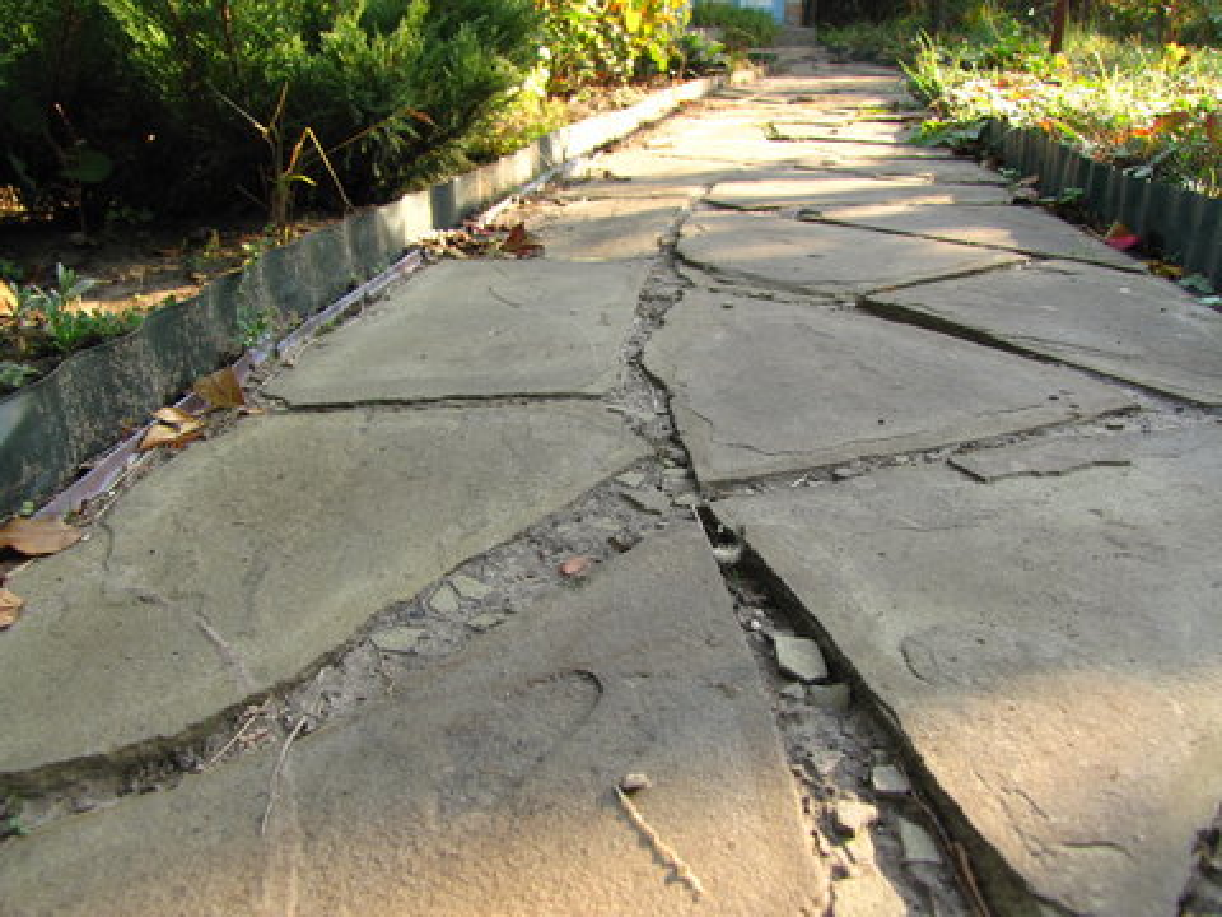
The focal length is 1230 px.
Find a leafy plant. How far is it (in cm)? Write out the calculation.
Pixel: (67, 314)
Endpoints: (16, 309), (138, 324)
Span in the image = √((138 - 16)² + (324 - 309)²) = 123 px
Real span ≈ 11.0 cm
Depth = focal length × real span / span in the image = 1230 × 11.0 / 123 = 110.0 cm
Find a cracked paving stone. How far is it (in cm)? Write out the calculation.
Pixel: (843, 388)
Endpoints: (650, 368), (1129, 403)
Span in the image = √((1129 - 650)² + (403 - 368)²) = 480 px
Real span ≈ 42.1 cm
Depth = focal length × real span / span in the image = 1230 × 42.1 / 480 = 107.9 cm
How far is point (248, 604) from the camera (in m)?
0.829
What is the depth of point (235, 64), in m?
1.392
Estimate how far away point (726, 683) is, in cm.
74.8
